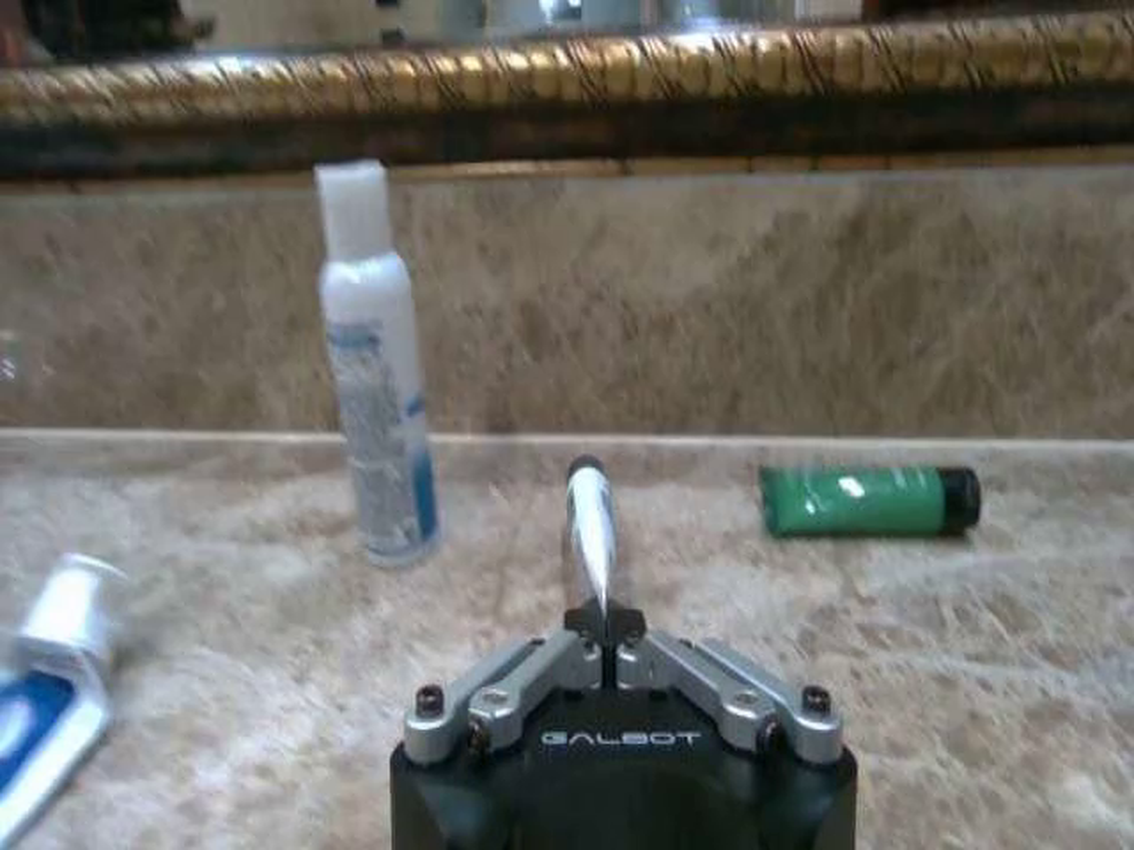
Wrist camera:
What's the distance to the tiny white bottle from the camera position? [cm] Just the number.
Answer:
25.0
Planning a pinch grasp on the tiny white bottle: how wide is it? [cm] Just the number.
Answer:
3.7
